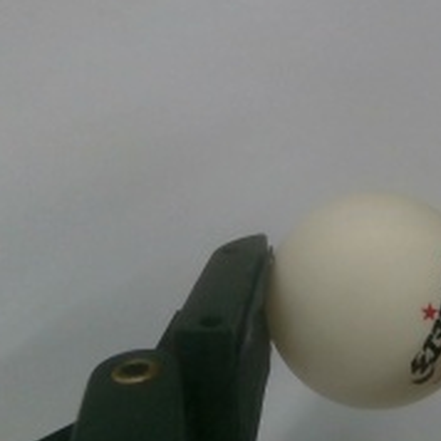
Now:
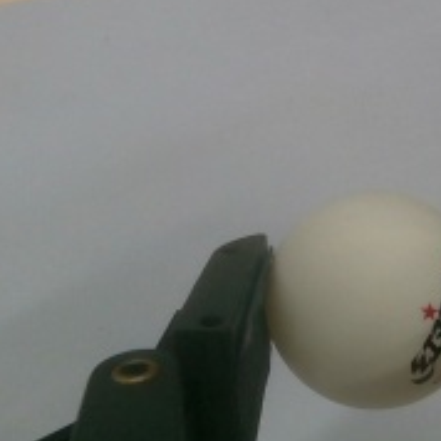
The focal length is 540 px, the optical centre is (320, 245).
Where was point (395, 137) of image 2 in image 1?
[176, 163]
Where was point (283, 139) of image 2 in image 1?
[6, 185]
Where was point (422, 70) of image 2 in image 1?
[223, 72]
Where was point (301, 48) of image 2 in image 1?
[53, 58]
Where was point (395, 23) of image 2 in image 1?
[191, 17]
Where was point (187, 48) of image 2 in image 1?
out of view
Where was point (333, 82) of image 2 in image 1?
[94, 99]
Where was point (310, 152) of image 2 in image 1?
[46, 198]
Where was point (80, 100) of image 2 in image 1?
out of view
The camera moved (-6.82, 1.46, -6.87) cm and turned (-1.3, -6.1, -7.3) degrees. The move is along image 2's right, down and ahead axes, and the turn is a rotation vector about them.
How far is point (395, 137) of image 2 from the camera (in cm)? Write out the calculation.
In image 1: (176, 163)
Lens distortion: small
With the camera's turn undone = (176, 163) rotated by (1.3, 6.1, 7.3) degrees = (248, 139)
Shift in x = 248 - 395 = -147 px
Pixels from centre = 248 - 320 = -72 px
Depth = (focal length * move right - pixels from centre * move ahead) / shift = (540 * (-6.82) - (-72) * (-6.87)) / (-147) = (-3682.8 - 494.64) / (-147) = -4177.44 / (-147) = 28.4 cm
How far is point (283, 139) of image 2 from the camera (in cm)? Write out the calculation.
In image 1: (6, 185)
Lens distortion: small
With the camera's turn undone = (6, 185) rotated by (1.3, 6.1, 7.3) degrees = (88, 142)
Shift in x = 88 - 283 = -195 px
Pixels from centre = 88 - 320 = -232 px
Depth = (focal length * move right - pixels from centre * move ahead) / shift = (540 * (-6.82) - (-232) * (-6.87)) / (-195) = (-3682.8 - 1593.84) / (-195) = -5276.64 / (-195) = 27.1 cm
